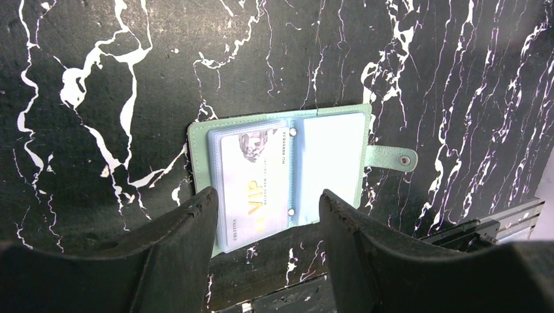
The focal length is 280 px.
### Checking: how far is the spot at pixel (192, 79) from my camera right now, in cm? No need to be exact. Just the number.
17

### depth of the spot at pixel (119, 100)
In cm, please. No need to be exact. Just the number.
16

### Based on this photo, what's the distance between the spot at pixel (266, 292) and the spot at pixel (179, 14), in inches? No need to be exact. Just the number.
9

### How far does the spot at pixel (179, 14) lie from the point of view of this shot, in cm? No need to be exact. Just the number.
16

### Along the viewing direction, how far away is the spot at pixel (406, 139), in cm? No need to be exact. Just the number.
30

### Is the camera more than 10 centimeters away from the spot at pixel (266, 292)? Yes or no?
Yes.

